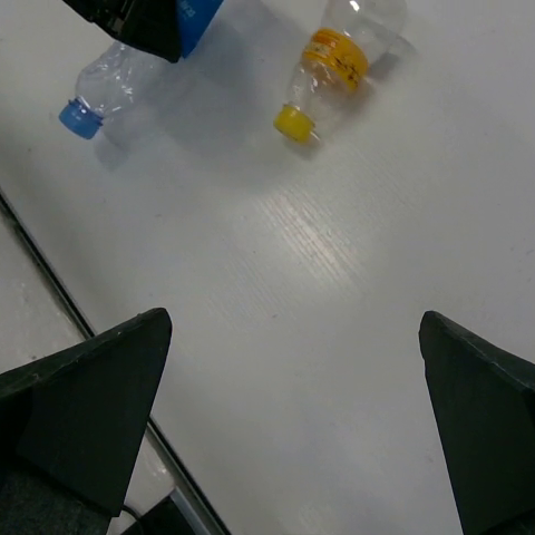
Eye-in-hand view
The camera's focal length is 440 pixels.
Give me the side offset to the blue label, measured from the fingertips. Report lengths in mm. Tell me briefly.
About 90 mm left, I think.

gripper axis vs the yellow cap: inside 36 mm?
no

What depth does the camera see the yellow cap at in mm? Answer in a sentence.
The camera is 367 mm from the yellow cap.

